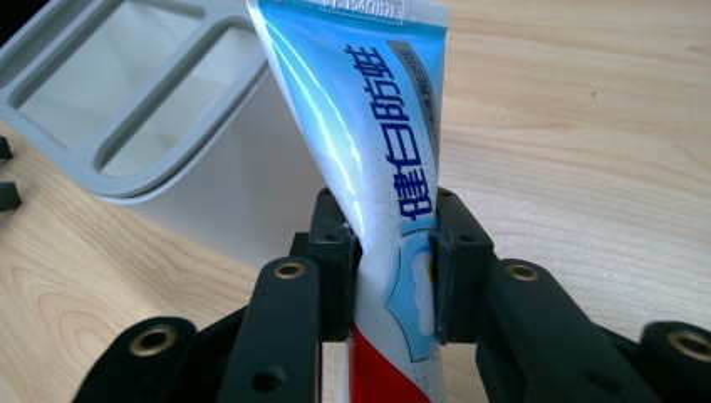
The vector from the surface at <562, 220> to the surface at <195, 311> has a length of 20.1 centimetres.
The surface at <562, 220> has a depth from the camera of 17.1 centimetres.
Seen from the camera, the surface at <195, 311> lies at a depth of 20.8 centimetres.
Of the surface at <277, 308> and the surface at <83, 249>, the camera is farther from the surface at <83, 249>.
